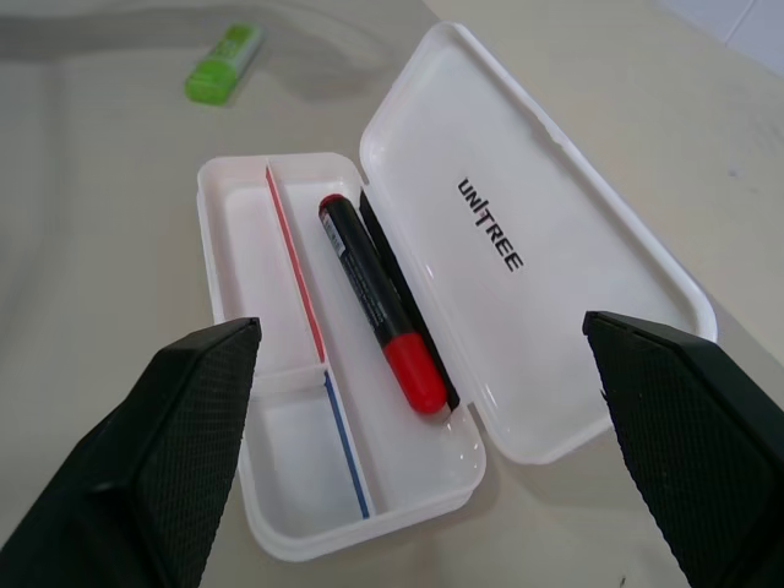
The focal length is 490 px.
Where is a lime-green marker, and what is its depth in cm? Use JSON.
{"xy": [211, 82], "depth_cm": 31.2}
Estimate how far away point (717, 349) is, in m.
0.073
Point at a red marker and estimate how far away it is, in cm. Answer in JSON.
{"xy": [404, 348], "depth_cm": 19.7}
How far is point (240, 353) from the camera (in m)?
0.091
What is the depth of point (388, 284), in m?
0.216
